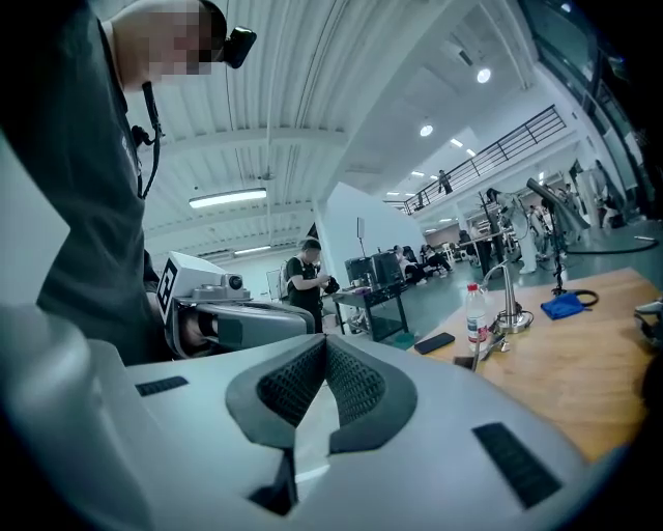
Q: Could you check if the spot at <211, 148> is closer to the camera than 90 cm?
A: No.
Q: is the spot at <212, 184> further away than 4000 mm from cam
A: No.
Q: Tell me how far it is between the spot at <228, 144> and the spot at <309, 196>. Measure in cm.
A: About 220.2 cm.
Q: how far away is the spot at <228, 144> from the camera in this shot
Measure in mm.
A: About 1340 mm.
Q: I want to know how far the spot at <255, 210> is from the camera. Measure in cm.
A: About 342.1 cm.
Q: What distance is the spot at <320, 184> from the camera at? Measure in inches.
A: About 113.6 in.
